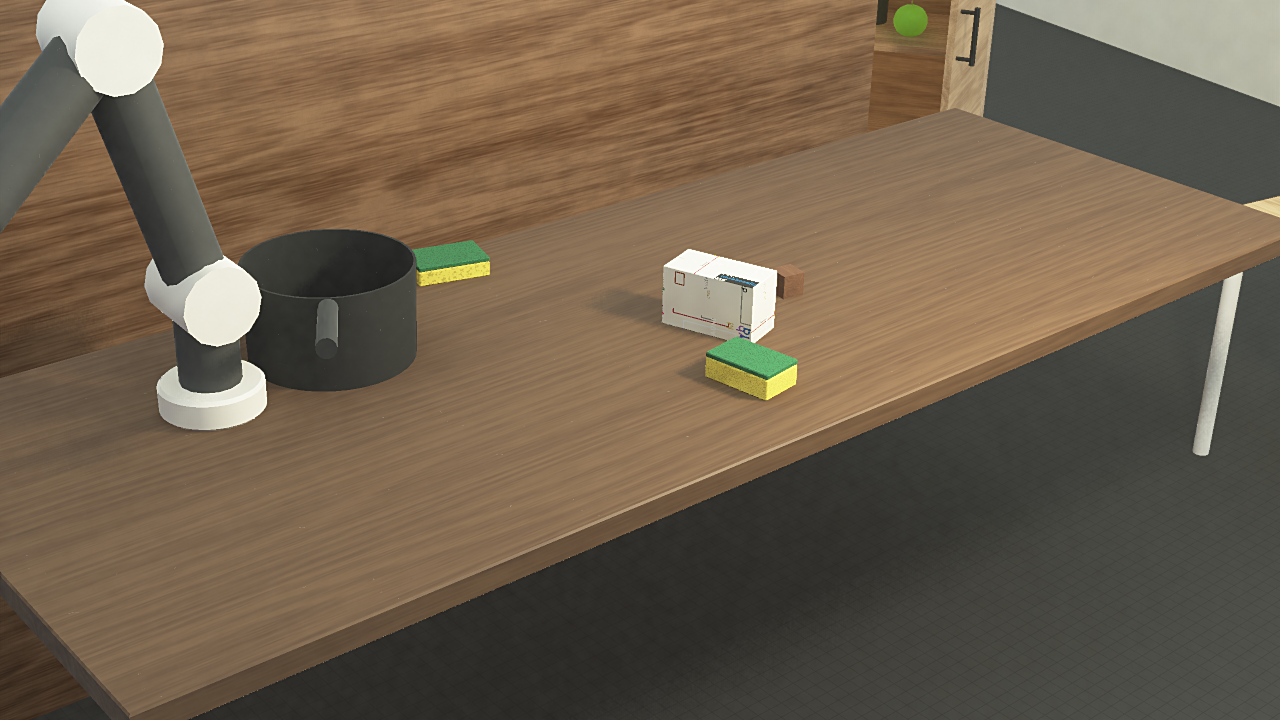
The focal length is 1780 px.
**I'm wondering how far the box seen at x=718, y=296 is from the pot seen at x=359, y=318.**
0.43 metres.

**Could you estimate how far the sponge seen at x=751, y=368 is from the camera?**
1.98 metres.

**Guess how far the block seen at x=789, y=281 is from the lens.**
2.22 metres.

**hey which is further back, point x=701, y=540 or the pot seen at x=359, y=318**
Point x=701, y=540.

